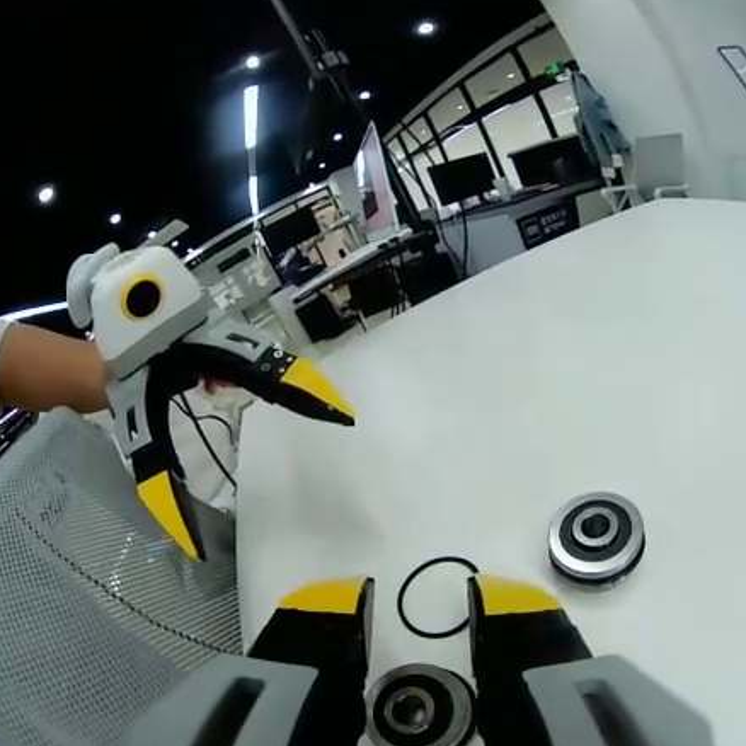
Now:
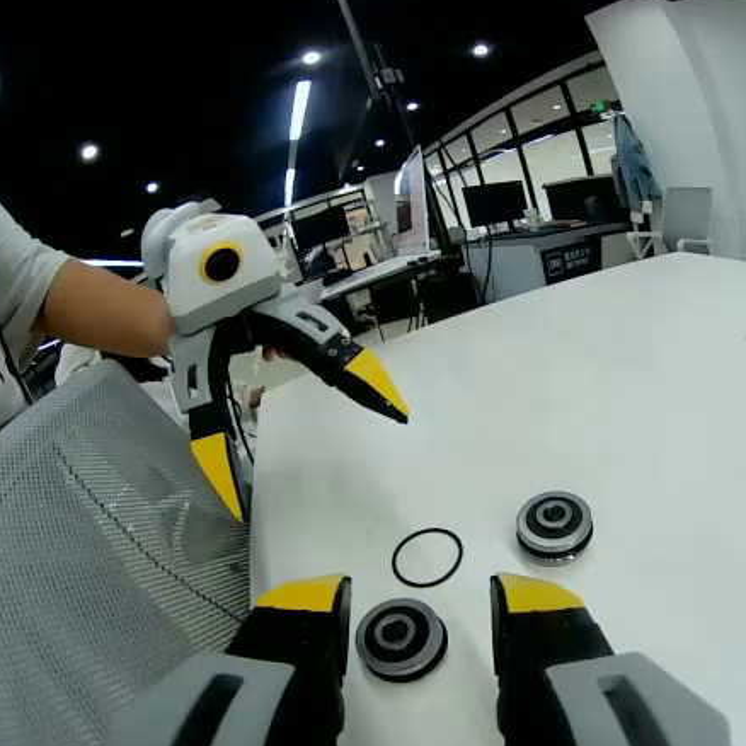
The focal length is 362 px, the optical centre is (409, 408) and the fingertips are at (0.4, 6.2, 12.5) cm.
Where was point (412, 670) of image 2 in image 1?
out of view
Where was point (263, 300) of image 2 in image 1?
[192, 329]
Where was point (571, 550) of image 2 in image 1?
[621, 573]
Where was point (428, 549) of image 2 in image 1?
[440, 586]
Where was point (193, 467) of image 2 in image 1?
[146, 512]
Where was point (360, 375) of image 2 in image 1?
[298, 385]
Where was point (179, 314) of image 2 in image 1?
[111, 358]
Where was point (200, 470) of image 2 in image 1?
[151, 515]
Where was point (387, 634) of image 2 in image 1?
[400, 713]
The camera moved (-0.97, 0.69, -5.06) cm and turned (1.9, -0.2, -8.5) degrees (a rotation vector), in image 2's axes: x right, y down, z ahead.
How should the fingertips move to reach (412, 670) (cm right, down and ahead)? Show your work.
In image 1: out of view, so can't triangulate
Depth by eye ≈ 12.6 cm
Right of the camera ≈ 0.1 cm
Down from the camera ≈ 11.3 cm
From the fingertips = (right, down, depth) - fingertips = (0.1, 11.3, 12.6) - (0.4, 6.2, 12.5) = (-0.3, 5.1, 0.1) cm
Is that point where the fingertips would close? no
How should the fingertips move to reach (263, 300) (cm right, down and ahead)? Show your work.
In image 1: (192, 329)
Lens distortion: too large to triangulate
Depth by eye ≈ 22.1 cm
Right of the camera ≈ -9.8 cm
Down from the camera ≈ -7.2 cm
From the fingertips = (right, down, depth) - fingertips = (-9.8, -7.2, 22.1) - (0.4, 6.2, 12.5) = (-10.2, -13.4, 9.6) cm
Is that point where the fingertips would close? no
